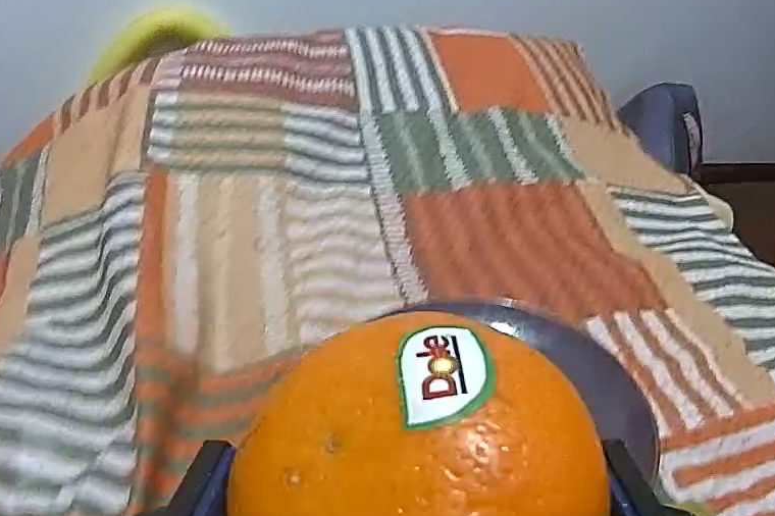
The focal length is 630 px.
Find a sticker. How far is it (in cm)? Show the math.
Location: (446, 369)
Opposite edges: (399, 381), (492, 367)
Size in pixels = √((492 - 399)² + (381 - 367)²) = 94 px
Real size ≈ 1.4 cm
Depth = focal length · real size / size in pixels = 630 · 1.4 / 94 = 9.4 cm
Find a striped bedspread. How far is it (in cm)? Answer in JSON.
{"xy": [224, 203], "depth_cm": 47.3}
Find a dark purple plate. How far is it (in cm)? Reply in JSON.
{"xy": [616, 402], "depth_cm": 34.7}
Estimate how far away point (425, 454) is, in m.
0.082
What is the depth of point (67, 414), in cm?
31.7
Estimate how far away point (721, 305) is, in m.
0.441
